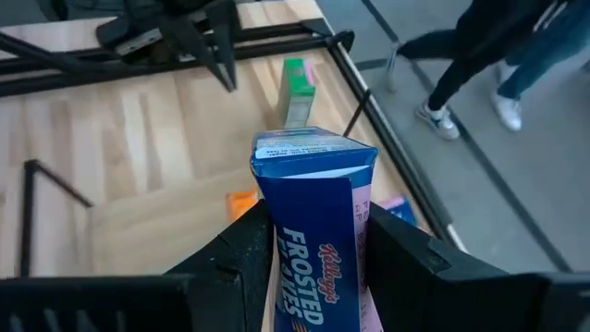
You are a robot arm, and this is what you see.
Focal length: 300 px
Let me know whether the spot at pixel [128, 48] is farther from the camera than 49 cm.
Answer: no
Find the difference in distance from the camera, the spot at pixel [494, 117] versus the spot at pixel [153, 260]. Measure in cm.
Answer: 152.1 cm
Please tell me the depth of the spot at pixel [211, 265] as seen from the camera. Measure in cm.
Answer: 6.2 cm
